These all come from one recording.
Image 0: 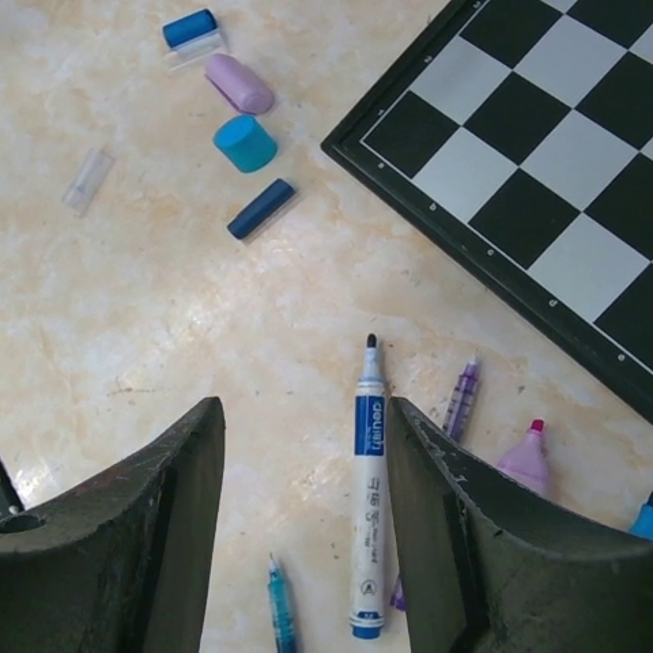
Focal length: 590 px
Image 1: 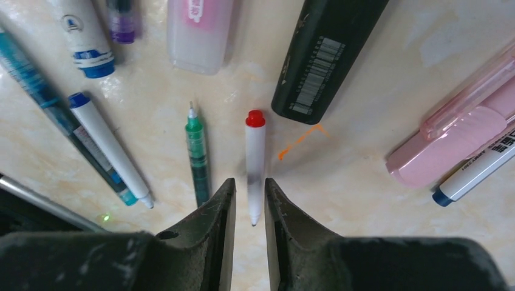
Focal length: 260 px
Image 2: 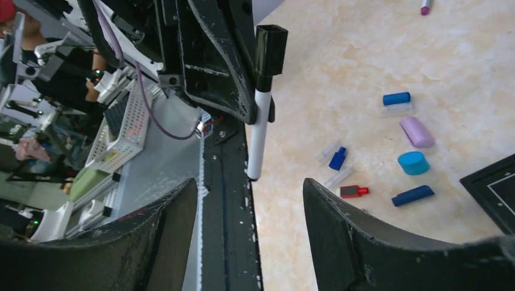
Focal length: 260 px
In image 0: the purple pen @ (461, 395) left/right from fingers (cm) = right 6.9
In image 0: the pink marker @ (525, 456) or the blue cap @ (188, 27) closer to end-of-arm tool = pink marker
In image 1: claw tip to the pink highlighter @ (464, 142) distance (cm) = 10.4
